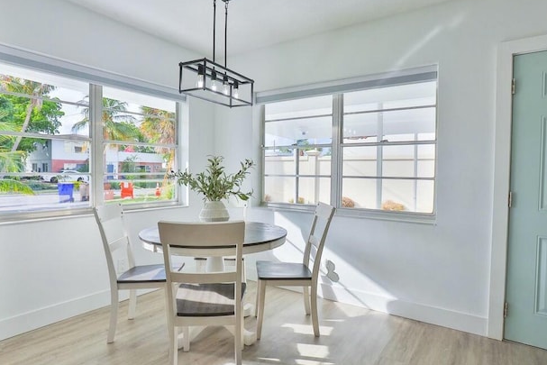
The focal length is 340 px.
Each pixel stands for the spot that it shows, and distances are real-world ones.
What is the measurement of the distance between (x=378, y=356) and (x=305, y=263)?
0.89 meters

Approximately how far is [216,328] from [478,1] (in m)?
3.20

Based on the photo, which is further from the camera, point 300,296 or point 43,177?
point 300,296

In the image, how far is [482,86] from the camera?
252cm

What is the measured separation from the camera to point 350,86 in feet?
10.4

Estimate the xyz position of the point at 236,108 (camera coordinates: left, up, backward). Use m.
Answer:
(0.43, 0.87, -3.97)

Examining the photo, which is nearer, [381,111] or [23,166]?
[23,166]

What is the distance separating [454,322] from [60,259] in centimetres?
321

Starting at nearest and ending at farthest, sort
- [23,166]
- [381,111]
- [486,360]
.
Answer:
1. [486,360]
2. [23,166]
3. [381,111]

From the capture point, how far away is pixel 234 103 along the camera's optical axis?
160 inches

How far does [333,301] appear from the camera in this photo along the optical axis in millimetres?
3207

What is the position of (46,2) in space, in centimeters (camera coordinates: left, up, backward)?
(174, 138, -261)

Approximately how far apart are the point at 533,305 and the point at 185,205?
329 cm

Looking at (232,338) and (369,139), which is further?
(369,139)

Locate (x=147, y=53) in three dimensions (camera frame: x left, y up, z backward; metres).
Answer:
(1.25, 1.28, -3.37)

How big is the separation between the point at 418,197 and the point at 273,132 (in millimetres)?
1741

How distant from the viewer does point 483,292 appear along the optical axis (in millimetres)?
2532

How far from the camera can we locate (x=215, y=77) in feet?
7.20

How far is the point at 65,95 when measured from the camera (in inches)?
113

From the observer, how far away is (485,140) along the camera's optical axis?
251 centimetres

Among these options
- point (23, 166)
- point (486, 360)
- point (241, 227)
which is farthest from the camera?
point (23, 166)

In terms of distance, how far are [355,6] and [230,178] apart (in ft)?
7.54

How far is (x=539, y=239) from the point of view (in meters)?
2.33
